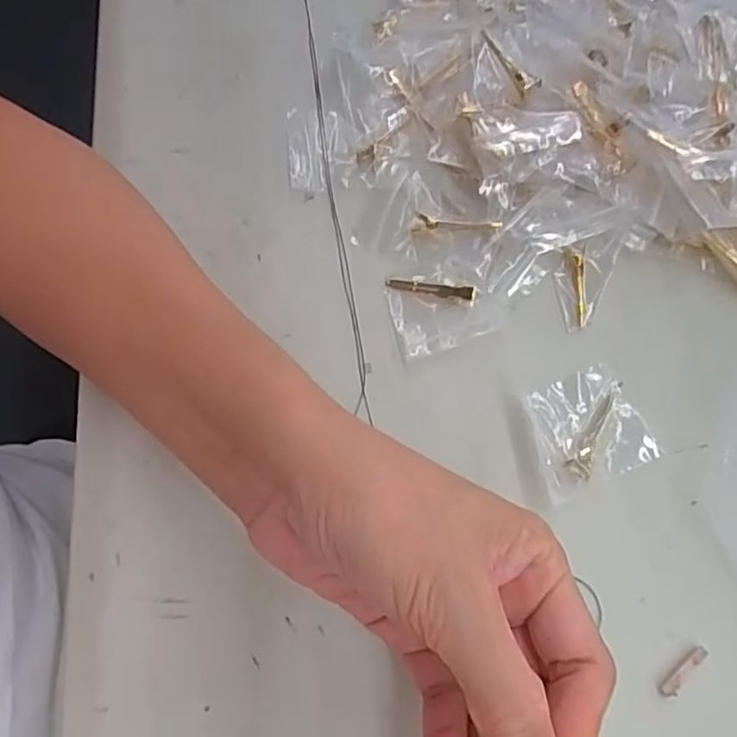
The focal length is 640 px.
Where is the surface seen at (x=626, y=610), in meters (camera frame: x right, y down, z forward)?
(0.106, 0.100, 0.263)

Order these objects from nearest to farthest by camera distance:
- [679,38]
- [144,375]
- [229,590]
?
1. [144,375]
2. [229,590]
3. [679,38]

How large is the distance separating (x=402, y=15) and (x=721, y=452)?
0.29 metres

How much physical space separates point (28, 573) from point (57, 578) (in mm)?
16

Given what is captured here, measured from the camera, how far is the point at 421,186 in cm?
33.0

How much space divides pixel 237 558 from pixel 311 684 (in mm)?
58

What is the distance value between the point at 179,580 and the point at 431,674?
0.11 metres

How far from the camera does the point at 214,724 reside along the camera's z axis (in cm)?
24.7

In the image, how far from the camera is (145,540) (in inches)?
10.65

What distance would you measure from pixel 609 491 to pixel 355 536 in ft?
0.48

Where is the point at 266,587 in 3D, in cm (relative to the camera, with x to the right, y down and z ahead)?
(-4.2, 9.0, 26.4)

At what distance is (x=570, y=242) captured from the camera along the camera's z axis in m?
0.31

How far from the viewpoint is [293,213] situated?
1.070 feet

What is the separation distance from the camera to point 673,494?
0.28 m

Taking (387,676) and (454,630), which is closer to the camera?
(454,630)

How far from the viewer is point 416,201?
0.33 meters

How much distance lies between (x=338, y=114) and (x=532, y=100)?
101mm

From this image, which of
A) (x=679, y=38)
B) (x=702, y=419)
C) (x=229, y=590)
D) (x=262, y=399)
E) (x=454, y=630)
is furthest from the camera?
(x=679, y=38)

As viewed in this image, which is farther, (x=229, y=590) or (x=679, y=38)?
(x=679, y=38)

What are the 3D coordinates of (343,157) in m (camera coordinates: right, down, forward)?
(-0.013, -0.112, 0.339)

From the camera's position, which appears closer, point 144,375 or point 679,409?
point 144,375

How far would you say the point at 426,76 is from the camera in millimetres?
340

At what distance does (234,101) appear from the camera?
35.7 cm
